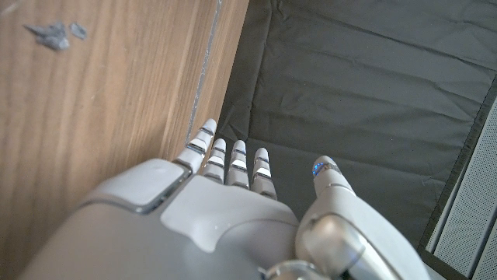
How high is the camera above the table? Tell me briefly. The camera is at 9.4cm.
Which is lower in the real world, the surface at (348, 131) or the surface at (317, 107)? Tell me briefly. The surface at (317, 107) is lower.
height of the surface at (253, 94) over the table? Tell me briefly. Its height is 8.4cm.
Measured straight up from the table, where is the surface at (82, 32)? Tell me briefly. It's 0.0cm up.
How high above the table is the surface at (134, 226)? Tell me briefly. It's 6.9cm up.
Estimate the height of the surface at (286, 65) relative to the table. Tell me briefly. It's 16.0cm up.
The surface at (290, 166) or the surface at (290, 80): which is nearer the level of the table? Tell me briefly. The surface at (290, 80) is lower.
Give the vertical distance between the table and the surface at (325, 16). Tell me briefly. Its height is 23.3cm.
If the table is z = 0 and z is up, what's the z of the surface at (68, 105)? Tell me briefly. It's 0.0cm up.
